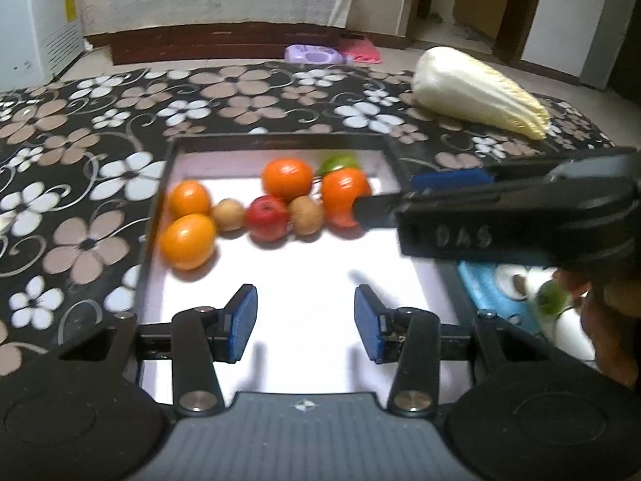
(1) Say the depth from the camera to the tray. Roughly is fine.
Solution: about 285 mm
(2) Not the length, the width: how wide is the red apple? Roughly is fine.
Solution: about 30 mm
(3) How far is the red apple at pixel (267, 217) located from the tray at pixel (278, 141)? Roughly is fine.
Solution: about 78 mm
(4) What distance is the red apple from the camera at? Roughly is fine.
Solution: about 234 mm
